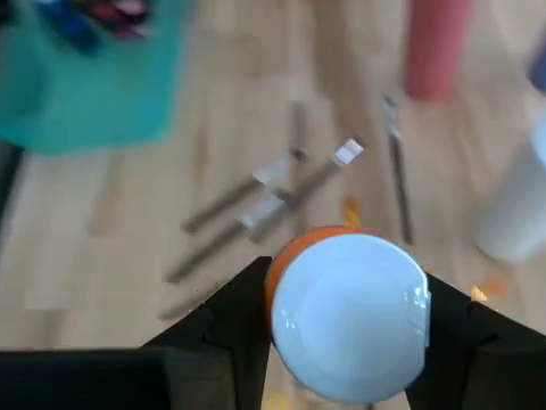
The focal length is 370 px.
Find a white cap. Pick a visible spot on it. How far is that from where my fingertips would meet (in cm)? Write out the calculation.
Where the fingertips would meet: pixel (333, 268), depth ≈ 10.9 cm
White cap: pixel (350, 309), depth ≈ 6.8 cm
Ahead = object depth − fingertip depth = 6.8 − 10.9 = -4.1 cm
Right of the fingertips ≈ -0.1 cm
Down from the fingertips ≈ 0.1 cm
Straight-line distance = √(ahead² + right² + down²) = √((-4.1)² + (-0.1)² + 0.1²) = 4.1 cm
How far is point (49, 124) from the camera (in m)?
0.37
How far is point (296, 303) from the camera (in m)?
0.07
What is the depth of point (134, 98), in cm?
43.7
